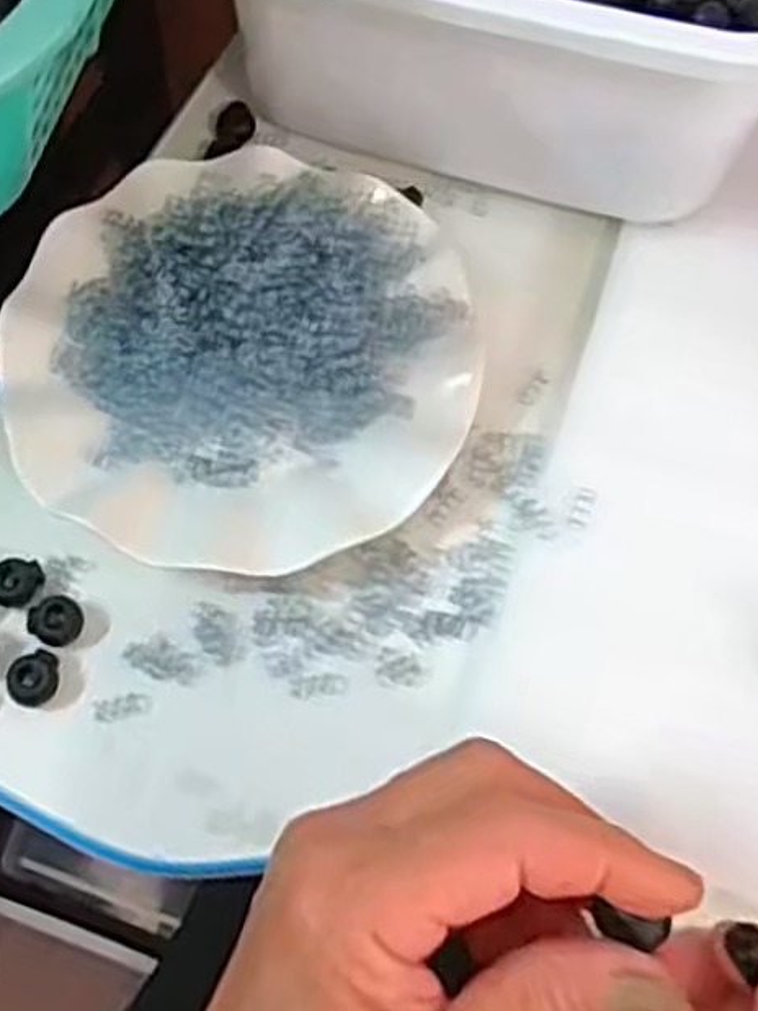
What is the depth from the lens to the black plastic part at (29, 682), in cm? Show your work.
Edge pixels: (35, 650), (35, 708)
Real size parallel to the image plane ≈ 2.0 cm
Apparent size = 708 − 650 = 58 px
Focal length ≈ 1130 px
Depth = focal length × real size ÷ apparent size = 1130 × 2.0 ÷ 58 = 39.0 cm
